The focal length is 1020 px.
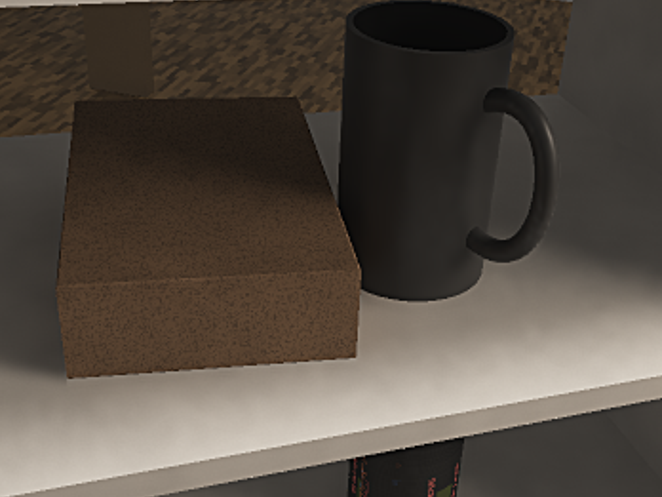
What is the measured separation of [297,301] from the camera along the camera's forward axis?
0.388 meters

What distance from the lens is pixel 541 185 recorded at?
1.309ft

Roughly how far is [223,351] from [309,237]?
0.185ft

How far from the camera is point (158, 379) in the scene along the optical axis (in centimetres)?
39.1

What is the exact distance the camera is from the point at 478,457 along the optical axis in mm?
613

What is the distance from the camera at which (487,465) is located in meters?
0.607

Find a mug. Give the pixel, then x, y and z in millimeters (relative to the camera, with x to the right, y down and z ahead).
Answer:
[432,147], at (41, -40, 408)

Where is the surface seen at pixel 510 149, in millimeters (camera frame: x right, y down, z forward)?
(104, -57, 590)

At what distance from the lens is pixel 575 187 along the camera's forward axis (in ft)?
1.805

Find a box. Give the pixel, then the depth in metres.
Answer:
[200,240], 0.400 metres

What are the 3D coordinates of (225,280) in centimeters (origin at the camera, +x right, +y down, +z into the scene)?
(-3.9, 1.2, 37.8)

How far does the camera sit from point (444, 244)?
433 mm

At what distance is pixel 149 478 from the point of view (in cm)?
34.9
